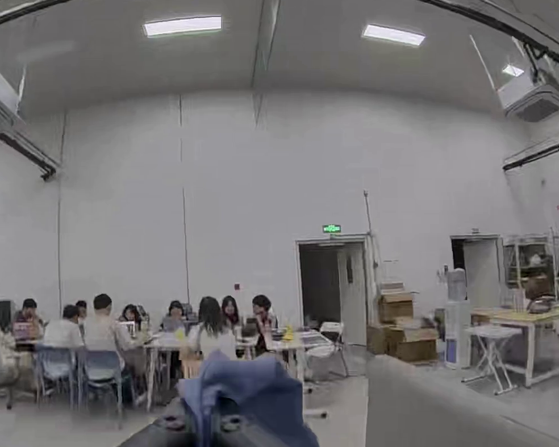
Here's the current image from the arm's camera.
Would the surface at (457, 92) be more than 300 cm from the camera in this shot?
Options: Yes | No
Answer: Yes
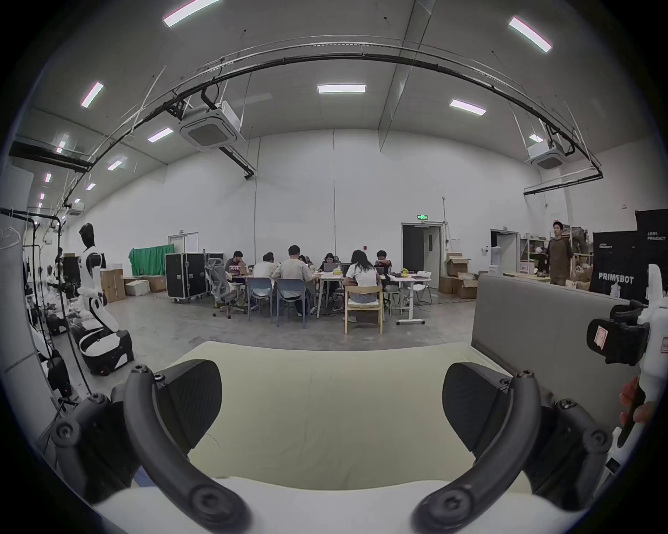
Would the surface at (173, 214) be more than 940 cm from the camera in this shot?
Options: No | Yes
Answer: No
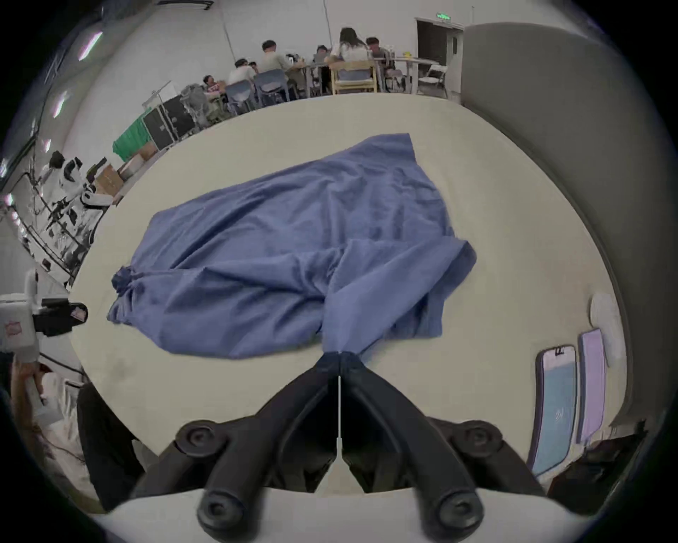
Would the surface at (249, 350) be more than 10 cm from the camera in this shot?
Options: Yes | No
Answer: Yes
